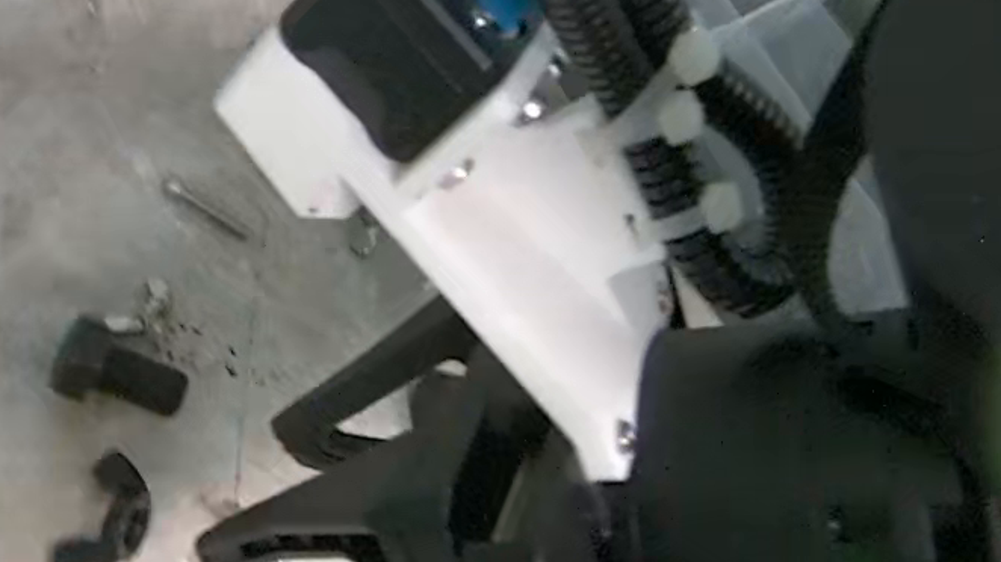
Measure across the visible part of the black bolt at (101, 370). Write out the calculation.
Real size: about 4.2 cm
Endpoints: (60, 344), (171, 414)
Apparent size = sqrt((171 - 60)^2 + (414 - 344)^2) = 131 px
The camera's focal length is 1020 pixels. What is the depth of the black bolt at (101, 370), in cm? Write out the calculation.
Distance = focal length * real size / apparent size = 1020 * 4.2 / 131 = 32.7 cm
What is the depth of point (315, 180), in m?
0.170
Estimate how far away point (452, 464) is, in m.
0.179
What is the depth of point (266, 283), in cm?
37.9
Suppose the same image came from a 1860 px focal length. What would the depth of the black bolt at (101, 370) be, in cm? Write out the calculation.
Distance = focal length * real size / apparent size = 1860 * 4.2 / 131 = 59.6 cm
